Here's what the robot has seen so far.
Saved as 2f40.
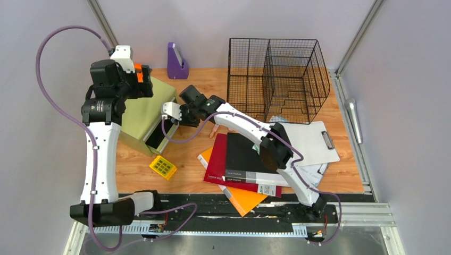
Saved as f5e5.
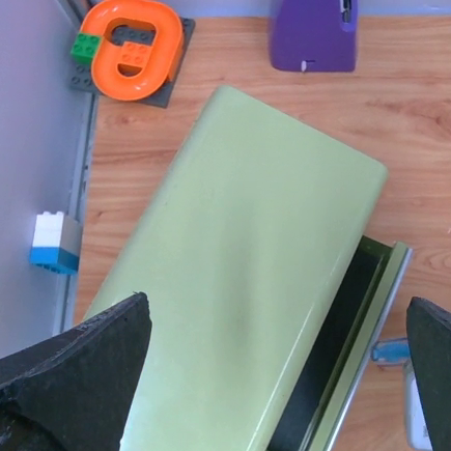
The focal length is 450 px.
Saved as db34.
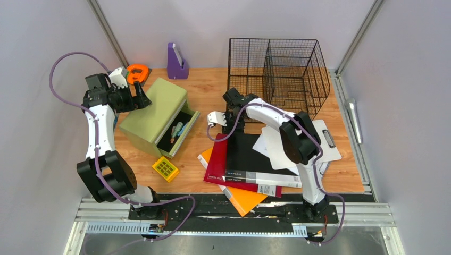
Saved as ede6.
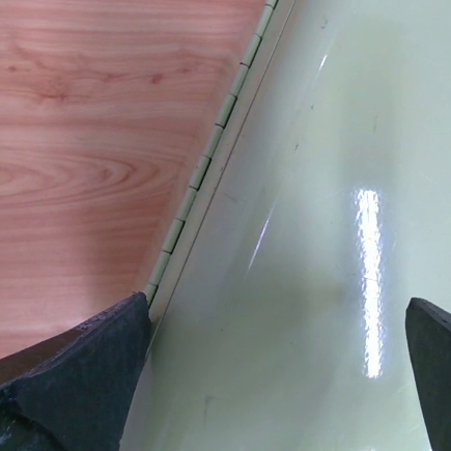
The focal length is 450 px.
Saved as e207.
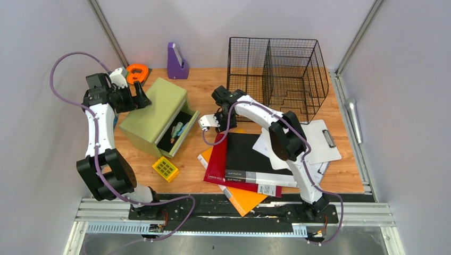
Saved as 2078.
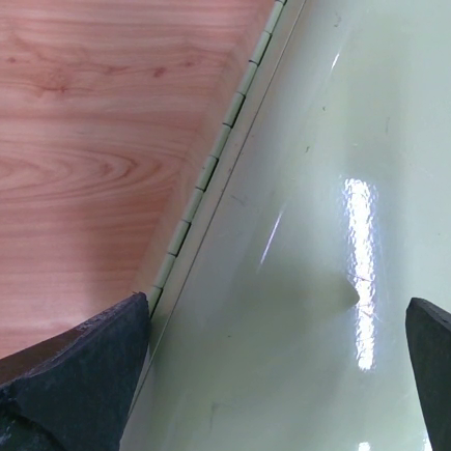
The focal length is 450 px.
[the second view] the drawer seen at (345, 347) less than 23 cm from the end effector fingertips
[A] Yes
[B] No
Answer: [B] No
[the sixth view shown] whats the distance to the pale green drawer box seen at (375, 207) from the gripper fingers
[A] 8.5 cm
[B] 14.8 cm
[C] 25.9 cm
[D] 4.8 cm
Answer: [D] 4.8 cm
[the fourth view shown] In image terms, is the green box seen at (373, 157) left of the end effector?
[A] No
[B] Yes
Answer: [A] No
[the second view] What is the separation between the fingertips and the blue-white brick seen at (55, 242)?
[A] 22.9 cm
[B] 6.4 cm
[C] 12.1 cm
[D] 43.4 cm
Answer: [D] 43.4 cm
